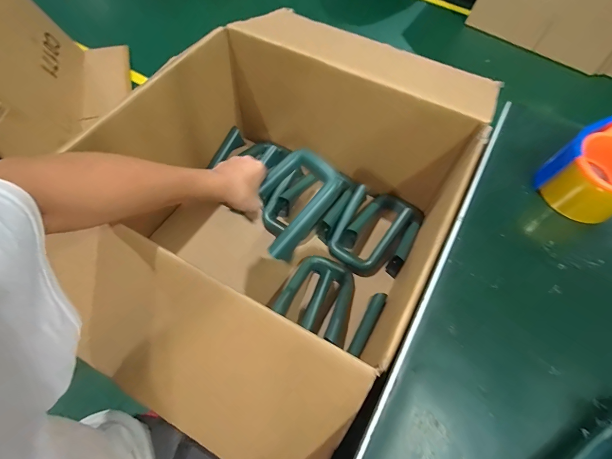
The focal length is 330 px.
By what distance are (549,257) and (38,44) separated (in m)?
1.625

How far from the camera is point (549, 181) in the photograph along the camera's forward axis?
410 mm

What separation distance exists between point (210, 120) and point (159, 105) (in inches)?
5.13

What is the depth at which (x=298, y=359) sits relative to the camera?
1.160 ft

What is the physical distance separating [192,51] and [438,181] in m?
0.490

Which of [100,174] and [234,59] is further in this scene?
[234,59]

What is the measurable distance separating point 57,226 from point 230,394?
0.247m

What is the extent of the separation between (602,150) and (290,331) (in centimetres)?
40.9

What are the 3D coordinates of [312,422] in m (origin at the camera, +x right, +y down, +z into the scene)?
(0.006, 0.203, 0.349)

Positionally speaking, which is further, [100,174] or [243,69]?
[243,69]

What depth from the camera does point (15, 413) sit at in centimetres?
17.4

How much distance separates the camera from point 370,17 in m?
2.144

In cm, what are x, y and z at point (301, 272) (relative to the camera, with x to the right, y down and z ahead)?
(-0.8, 8.0, 62.4)

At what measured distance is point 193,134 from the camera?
65.3 cm

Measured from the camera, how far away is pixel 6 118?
2.420 feet

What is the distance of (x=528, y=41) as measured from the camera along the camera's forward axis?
5.544 feet

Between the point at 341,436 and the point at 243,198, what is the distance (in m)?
0.313

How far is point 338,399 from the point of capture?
33.8cm

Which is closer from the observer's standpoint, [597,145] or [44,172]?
[44,172]

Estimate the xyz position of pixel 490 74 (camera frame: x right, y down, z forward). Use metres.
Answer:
(0.950, -0.800, 1.712)

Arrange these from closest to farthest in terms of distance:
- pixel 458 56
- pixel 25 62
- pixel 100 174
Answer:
pixel 100 174, pixel 25 62, pixel 458 56

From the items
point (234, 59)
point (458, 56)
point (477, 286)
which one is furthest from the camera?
point (458, 56)

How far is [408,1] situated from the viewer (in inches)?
79.67
